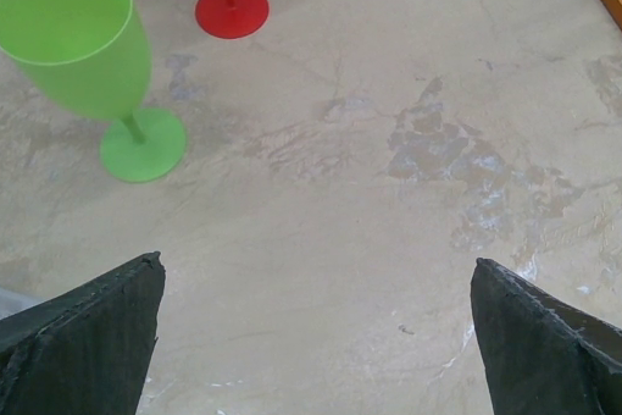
Prompt: If the green goblet were removed, would the number of items to the right of the gripper, from the camera's view, go down?
Response: no

Prompt: If you push the green goblet sideways from its left side, as seen from the camera, does it move toward the gripper or away from the gripper?
Response: toward the gripper

